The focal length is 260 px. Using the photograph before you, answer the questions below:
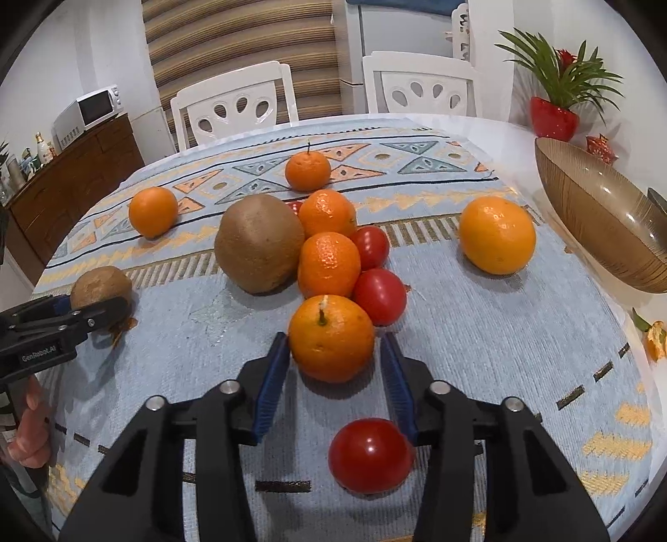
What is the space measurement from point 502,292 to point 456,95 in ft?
2.41

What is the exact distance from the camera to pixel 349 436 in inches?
3.19

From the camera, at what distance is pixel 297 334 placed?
0.11m

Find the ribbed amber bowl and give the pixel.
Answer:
(605, 233)

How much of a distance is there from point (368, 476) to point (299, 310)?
76mm

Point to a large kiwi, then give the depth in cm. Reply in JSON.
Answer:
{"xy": [258, 244], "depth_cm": 13.6}

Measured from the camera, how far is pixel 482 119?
51.8 cm

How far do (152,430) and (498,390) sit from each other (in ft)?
0.49

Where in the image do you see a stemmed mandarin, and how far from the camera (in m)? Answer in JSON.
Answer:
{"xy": [331, 337], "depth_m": 0.103}

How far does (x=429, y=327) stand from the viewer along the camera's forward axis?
137 mm

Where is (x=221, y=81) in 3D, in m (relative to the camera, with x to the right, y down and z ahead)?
(-0.320, -0.551, 0.522)

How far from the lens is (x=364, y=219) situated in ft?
0.69

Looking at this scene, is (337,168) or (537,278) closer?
(537,278)

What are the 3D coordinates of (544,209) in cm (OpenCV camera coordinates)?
(23.7, -7.4, 21.0)

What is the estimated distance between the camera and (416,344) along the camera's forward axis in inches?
5.15

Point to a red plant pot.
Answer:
(555, 119)

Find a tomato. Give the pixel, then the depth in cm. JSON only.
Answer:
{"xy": [369, 455], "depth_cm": 7.2}

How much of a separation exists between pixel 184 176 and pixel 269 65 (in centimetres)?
47.9

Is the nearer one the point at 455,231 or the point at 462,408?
the point at 462,408

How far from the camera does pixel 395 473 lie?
0.07m

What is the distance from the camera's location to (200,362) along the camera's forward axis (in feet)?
0.44

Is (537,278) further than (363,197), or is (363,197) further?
(363,197)
